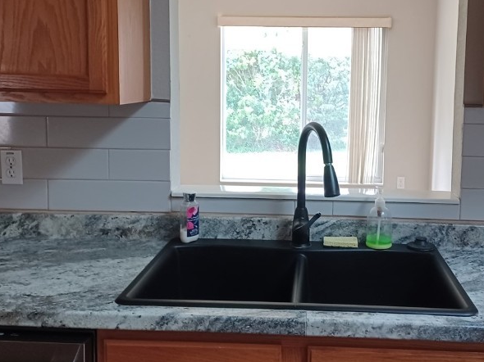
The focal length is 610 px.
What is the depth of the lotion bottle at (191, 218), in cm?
190.6
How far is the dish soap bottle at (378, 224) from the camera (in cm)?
188.9
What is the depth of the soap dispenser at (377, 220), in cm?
188.9
